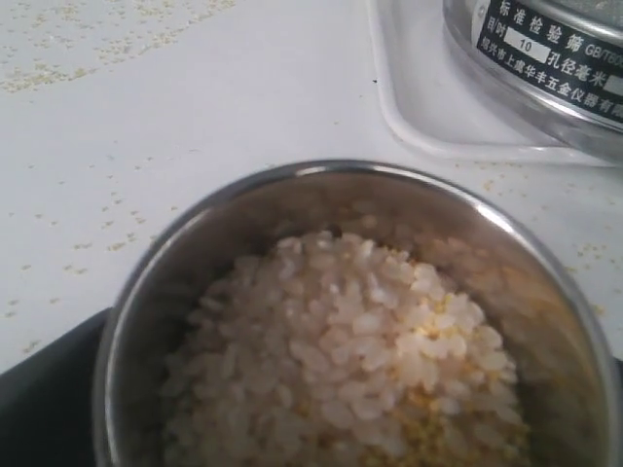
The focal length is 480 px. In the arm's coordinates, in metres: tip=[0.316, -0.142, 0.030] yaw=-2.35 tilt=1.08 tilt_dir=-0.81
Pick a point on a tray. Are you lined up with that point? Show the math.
Tray: pixel (426, 96)
Going straight down, the gripper lands at: (317, 340)
Offset right in the image ≈ 0.055 m
Offset up in the image ≈ 0.135 m
Image right, in the arm's axes = (cos(yaw), sin(yaw)) = (cos(-2.35), sin(-2.35)) = (-0.703, -0.711)
Image up, in the arm's axes = (-sin(yaw), cos(yaw)) = (0.711, -0.703)
Move = offset right × image right + offset up × image up = 0.055 × (-0.703, -0.711) + 0.135 × (0.711, -0.703) = (0.057, -0.134) m
Goal = tip + move = (0.316, -0.142) + (0.057, -0.134) = (0.373, -0.276) m
Length of the move = √(0.057² + (-0.134)²) = 0.146 m
Lined up (within 0.02 m)? 0.146 ≥ 0.02, so no
